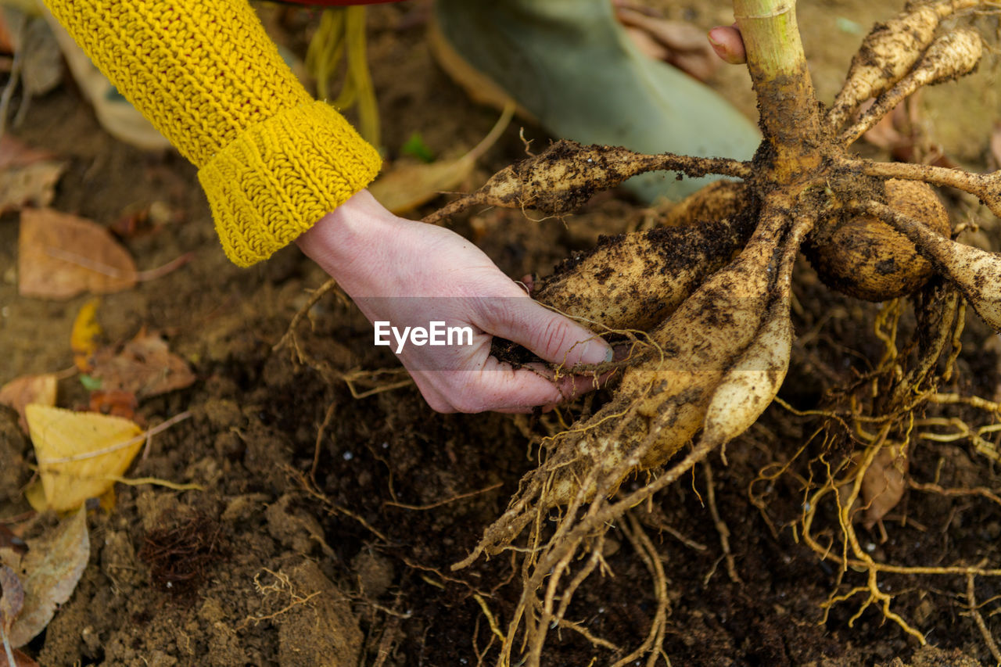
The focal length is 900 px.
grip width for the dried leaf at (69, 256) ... 5.1 centimeters.
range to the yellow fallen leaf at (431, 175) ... 55.7 centimeters.
